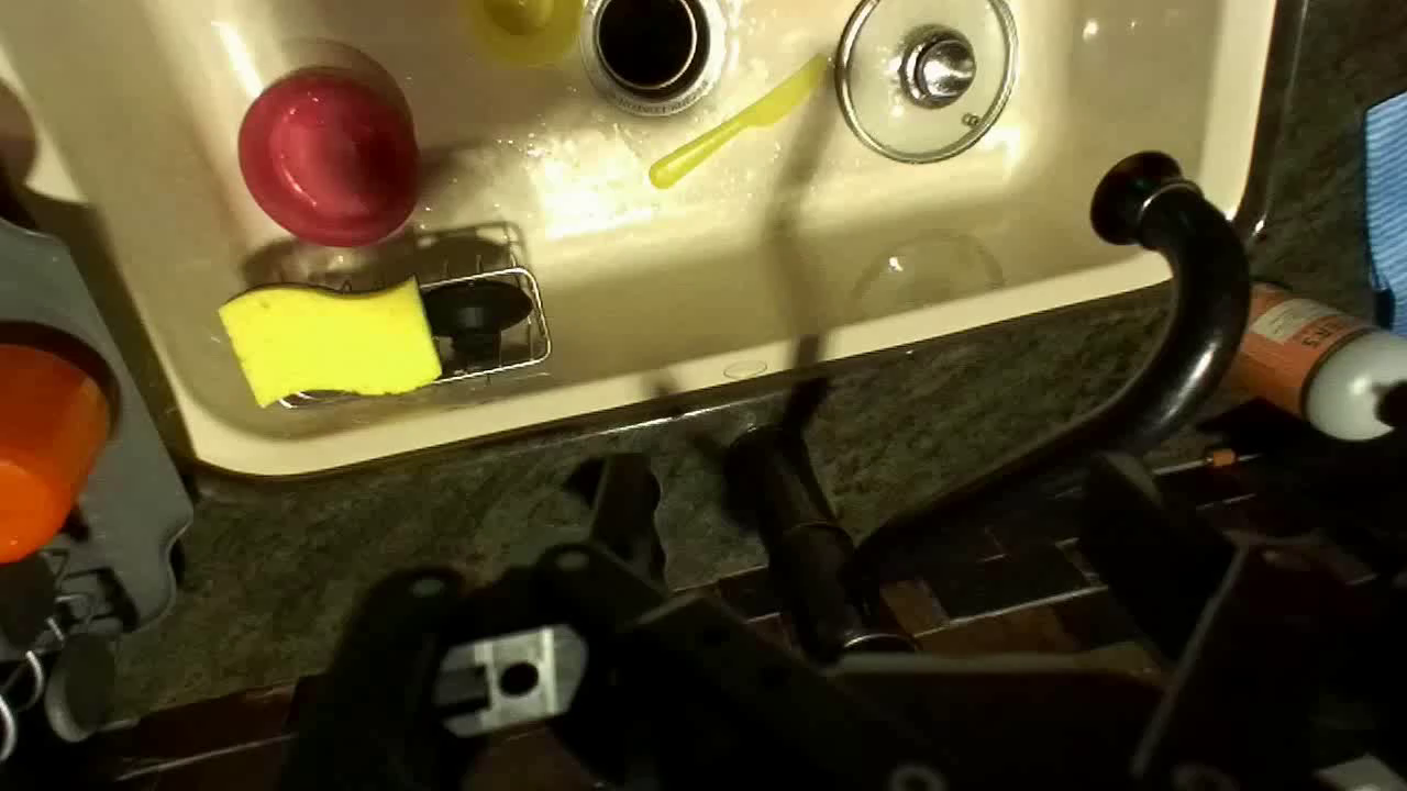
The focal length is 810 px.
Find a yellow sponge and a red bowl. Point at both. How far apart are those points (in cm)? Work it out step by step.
Yellow sponge: at (335, 341), depth ≈ 51.3 cm
Red bowl: at (327, 154), depth ≈ 58.1 cm
Difference across the image ≈ 14.4 cm
Depth difference = 58.1 - 51.3 = 6.8 cm
Total distance = √(difference across the image² + depth difference²) = √(14.4² + 6.8²) = 15.9 cm
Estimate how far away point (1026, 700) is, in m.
0.091
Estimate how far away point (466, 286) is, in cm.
53.3
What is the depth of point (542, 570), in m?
0.113
